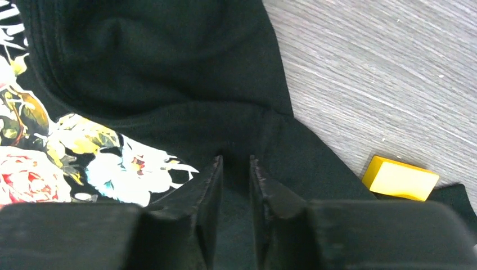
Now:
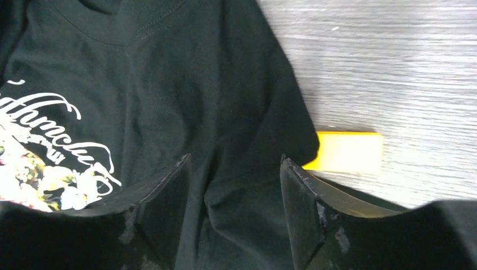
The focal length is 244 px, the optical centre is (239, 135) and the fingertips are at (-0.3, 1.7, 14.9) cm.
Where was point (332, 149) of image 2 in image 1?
[390, 175]
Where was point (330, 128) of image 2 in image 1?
[396, 158]
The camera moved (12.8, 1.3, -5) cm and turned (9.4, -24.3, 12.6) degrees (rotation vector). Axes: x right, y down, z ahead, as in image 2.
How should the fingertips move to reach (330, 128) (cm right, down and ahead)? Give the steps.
In image 1: (396, 158)
Lens distortion: small
Without the rotation = (396, 158) rotated by (-9.4, 24.3, -12.6) degrees = (631, 152)
Shift in x = 631 - 330 = 301 px
Pixels from centre = 631 - 239 = 392 px
Depth = (focal length * move right - pixels from centre * move ahead) / shift = (244 * 12.8 - 392 * (-5)) / 301 = (3123.2 - (-1960)) / 301 = 5083.2 / 301 = 16.9 cm
Right of the camera = (x - centre x) * depth / focal length = (330 - 239) * 16.9 / 244 = 6.3 cm
Down from the camera = (y - centre y) * depth / focal length = (128 - 135) * 16.9 / 244 = -0.5 cm
From the fingertips = (right, down, depth) - fingertips = (6.3, -0.5, 16.9) - (-0.3, 1.7, 14.9) = (6.6, -2.2, 2.0) cm
If I closed now, would that point be between the fingertips? no
